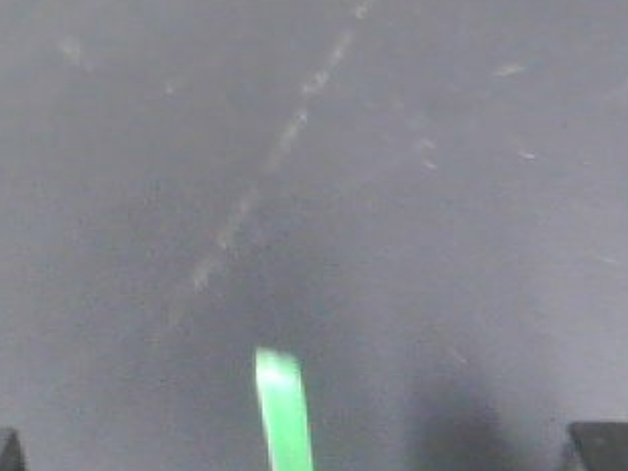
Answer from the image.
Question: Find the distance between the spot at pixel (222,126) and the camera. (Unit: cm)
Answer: That's 23 cm.

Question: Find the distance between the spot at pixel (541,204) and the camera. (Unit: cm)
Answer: That's 21 cm.

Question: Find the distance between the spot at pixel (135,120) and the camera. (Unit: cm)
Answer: That's 24 cm.

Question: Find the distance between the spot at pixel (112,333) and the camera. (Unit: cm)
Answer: That's 23 cm.

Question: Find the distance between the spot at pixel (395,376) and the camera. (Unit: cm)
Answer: That's 21 cm.

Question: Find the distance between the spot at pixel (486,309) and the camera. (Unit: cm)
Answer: That's 21 cm.

